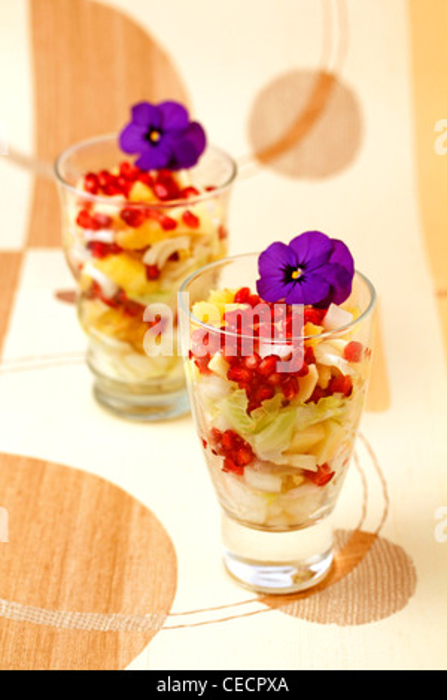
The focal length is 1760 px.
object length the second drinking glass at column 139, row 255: 13.8 centimetres
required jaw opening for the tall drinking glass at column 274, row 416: 6.2 centimetres
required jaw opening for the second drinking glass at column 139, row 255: 7.0 centimetres
